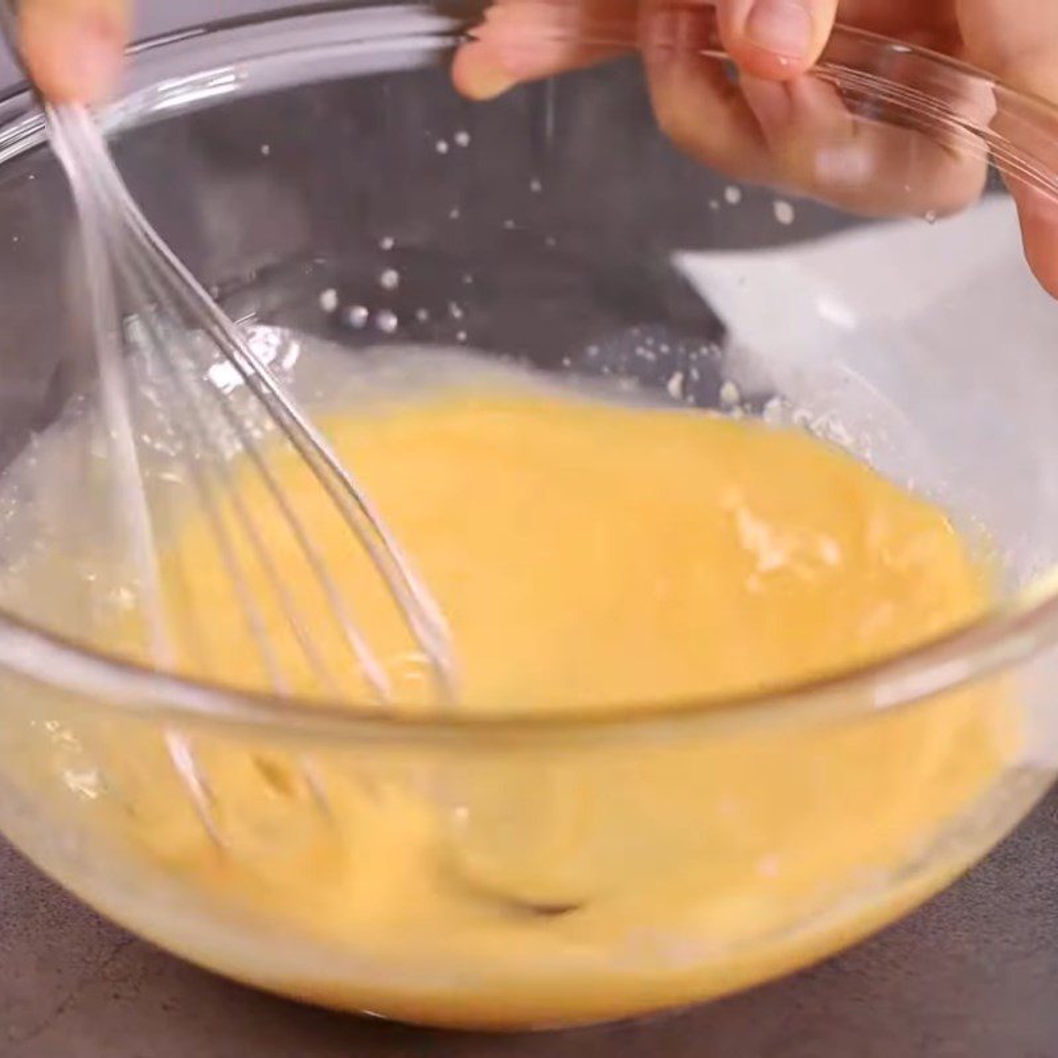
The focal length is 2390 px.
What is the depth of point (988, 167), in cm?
42.2
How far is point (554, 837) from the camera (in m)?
0.311
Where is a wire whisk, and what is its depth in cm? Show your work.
Location: (209, 438)
Endpoints: (45, 105), (320, 803)
Span in pixels = sqrt((320 - 45)^2 + (803 - 105)^2) = 750 px
Real span: about 13.0 cm
Depth = focal length * real span / span in pixels = 2390 * 13.0 / 750 = 41.4 cm
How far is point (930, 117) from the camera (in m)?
0.427
